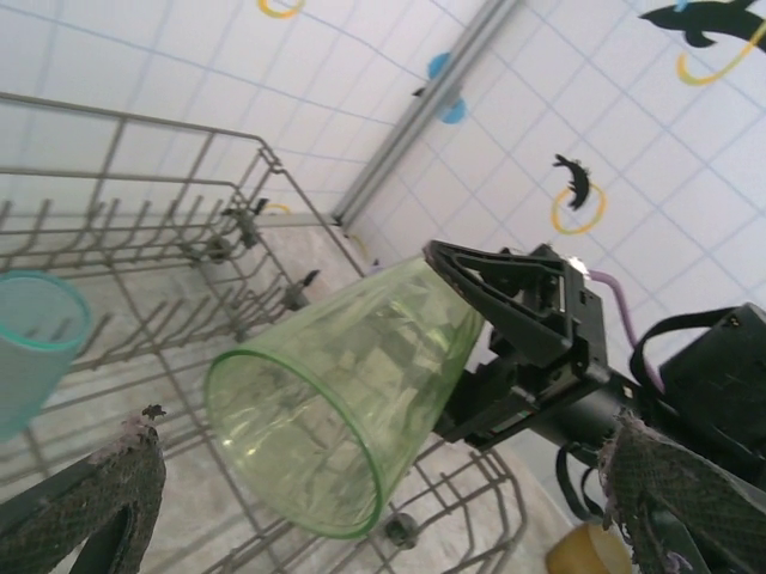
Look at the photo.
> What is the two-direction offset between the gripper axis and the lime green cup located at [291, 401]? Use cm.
4.3 centimeters left, 7.3 centimeters down
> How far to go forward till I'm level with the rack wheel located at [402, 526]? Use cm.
23.3 centimeters
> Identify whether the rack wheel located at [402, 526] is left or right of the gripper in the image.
right
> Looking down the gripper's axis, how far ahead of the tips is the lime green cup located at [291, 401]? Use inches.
3.9 inches
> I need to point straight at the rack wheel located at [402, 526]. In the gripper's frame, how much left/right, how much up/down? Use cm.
1.9 centimeters right, 34.9 centimeters down
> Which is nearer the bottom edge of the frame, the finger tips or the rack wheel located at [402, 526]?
the rack wheel located at [402, 526]
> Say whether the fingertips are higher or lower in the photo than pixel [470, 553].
higher
